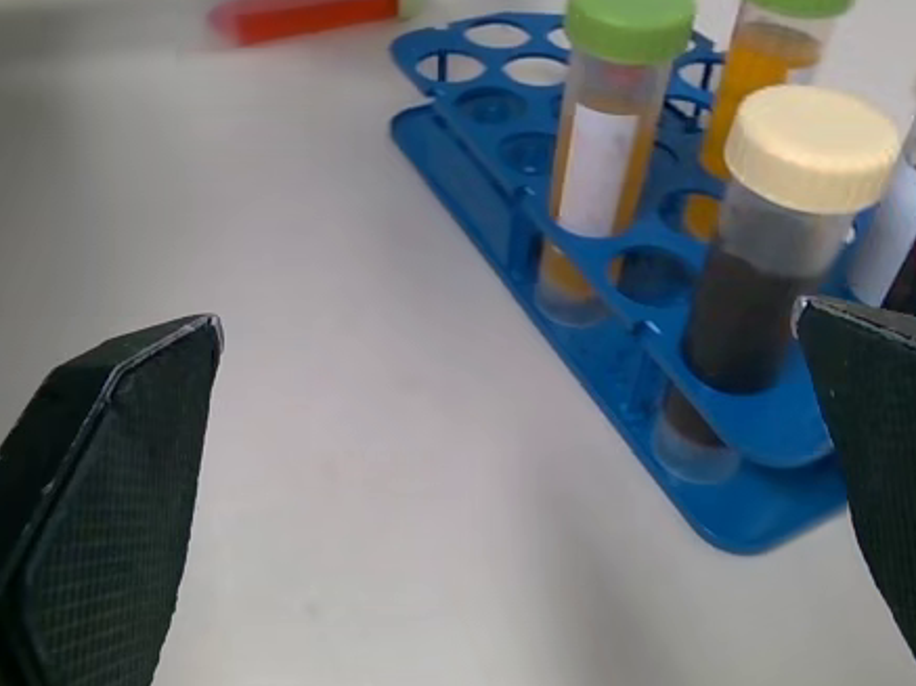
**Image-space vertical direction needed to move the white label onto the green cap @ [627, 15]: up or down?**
up

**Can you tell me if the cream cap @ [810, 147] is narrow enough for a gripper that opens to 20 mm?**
no

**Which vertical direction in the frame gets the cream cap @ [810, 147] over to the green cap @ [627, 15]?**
up

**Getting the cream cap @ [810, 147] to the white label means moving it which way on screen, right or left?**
left

